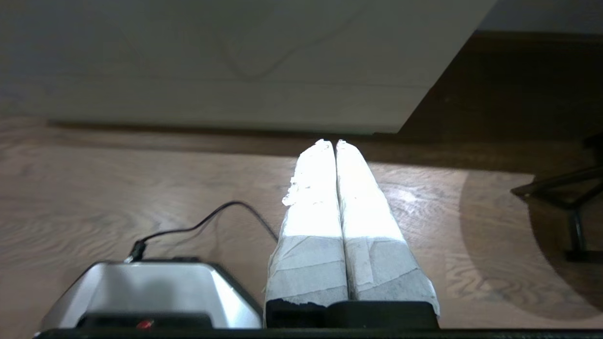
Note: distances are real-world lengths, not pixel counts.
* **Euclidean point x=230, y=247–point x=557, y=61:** 117.1 cm.
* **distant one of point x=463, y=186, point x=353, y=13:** Point x=463, y=186.
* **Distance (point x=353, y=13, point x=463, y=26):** 15.4 cm.
